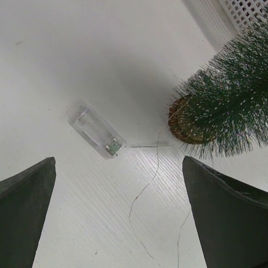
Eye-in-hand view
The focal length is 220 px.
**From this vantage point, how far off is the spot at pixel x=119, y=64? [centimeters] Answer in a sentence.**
Along the camera's viewing axis, the spot at pixel x=119, y=64 is 34.9 centimeters out.

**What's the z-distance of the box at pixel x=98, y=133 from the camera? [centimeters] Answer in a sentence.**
The camera sees the box at pixel x=98, y=133 at a depth of 32.3 centimeters.

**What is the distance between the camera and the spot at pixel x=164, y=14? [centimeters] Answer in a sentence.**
The z-distance from the camera to the spot at pixel x=164, y=14 is 39.1 centimeters.

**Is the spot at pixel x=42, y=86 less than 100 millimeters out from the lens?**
nope

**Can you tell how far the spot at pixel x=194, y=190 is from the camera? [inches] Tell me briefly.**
The spot at pixel x=194, y=190 sits 5.1 inches from the camera.

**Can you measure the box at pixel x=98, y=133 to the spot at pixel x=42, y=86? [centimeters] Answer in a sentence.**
A straight line from the box at pixel x=98, y=133 to the spot at pixel x=42, y=86 would be 10.4 centimeters long.

